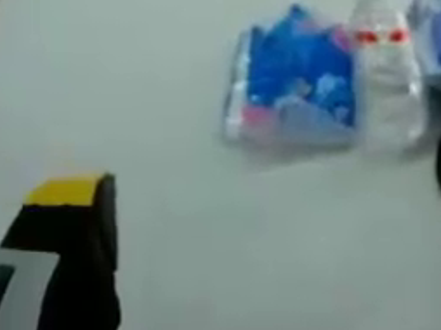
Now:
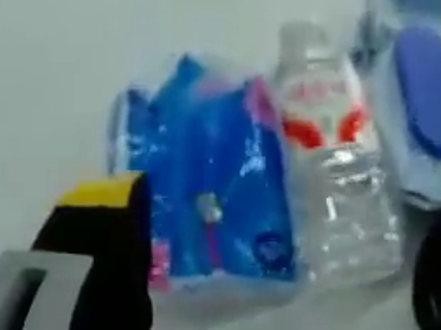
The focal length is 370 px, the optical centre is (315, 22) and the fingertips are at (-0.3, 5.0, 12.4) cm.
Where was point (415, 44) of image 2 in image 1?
out of view
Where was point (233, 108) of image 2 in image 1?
[319, 45]
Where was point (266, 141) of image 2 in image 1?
[342, 59]
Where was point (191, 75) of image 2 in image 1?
[297, 17]
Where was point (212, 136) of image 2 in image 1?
[304, 60]
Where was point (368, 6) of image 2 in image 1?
out of view
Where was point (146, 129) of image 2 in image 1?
[261, 53]
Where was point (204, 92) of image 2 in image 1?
[302, 30]
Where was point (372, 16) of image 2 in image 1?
out of view
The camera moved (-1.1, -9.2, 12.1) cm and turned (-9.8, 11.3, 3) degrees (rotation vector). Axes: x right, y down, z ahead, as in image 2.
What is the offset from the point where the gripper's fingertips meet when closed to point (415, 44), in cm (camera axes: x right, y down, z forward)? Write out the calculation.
In image 1: out of view, so can't triangulate
Depth ≈ 26.6 cm
Right of the camera ≈ 7.4 cm
Down from the camera ≈ 1.6 cm
Offset = (right, down, depth) − fingertips = (7.4, 1.6, 26.6) − (-0.3, 5.0, 12.4) = (7.7, -3.4, 14.2) cm
Would the fingertips close on that exact spot? no
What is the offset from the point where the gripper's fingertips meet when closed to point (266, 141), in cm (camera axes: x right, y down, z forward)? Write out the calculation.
In image 1: (342, 59)
Lens distortion: small
Without the rotation = (342, 59) rotated by (9.8, -11.3, -3) degrees = (269, -4)
Disparity in y = -4 − 141 = -145 px
Pixels from centre = -4 − 22 = -26 px
Depth = (focal length × move down − pixels from centre × move ahead) ÷ disparity = (370 × (-9.2) − (-26) × 12.1) ÷ (-145) = (-3404 − (-314.6)) ÷ (-145) = -3089.4 ÷ (-145) = 21.3 cm
Right of the camera ≈ -2.9 cm
Down from the camera ≈ 7.1 cm
Offset = (right, down, depth) − fingertips = (-2.9, 7.1, 21.3) − (-0.3, 5.0, 12.4) = (-2.6, 2.1, 8.9) cm
Would the fingertips close on that exact spot? no
